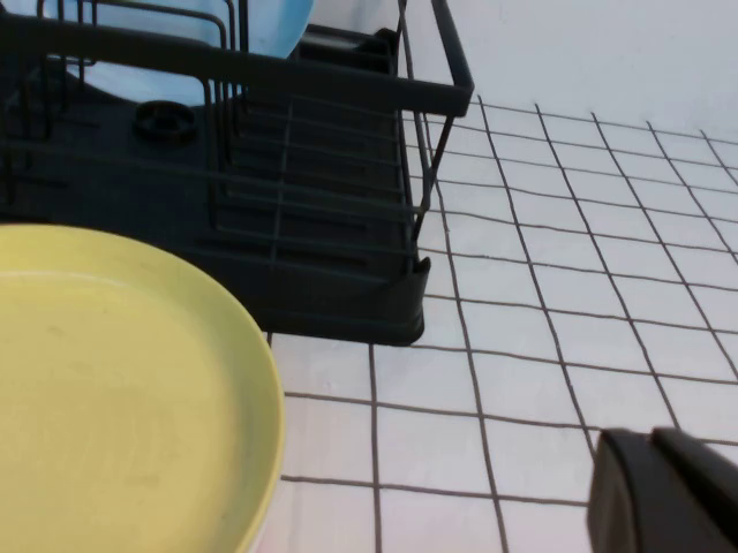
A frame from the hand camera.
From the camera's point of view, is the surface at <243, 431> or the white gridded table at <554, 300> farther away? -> The white gridded table at <554, 300>
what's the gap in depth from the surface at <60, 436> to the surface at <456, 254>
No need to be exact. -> About 15 cm
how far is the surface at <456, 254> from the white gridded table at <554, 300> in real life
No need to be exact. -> About 6 cm
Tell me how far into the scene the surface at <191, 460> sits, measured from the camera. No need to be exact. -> About 26 cm
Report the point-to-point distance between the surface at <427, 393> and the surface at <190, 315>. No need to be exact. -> About 11 cm
